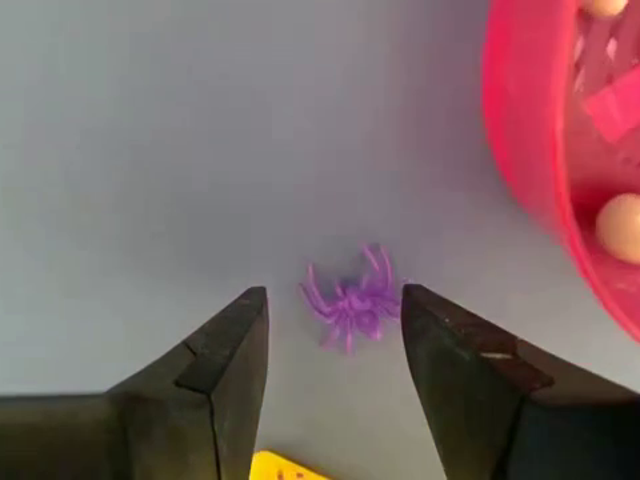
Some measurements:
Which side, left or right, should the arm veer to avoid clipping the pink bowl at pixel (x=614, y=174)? Left.
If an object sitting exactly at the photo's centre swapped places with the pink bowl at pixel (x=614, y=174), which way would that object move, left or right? Right.
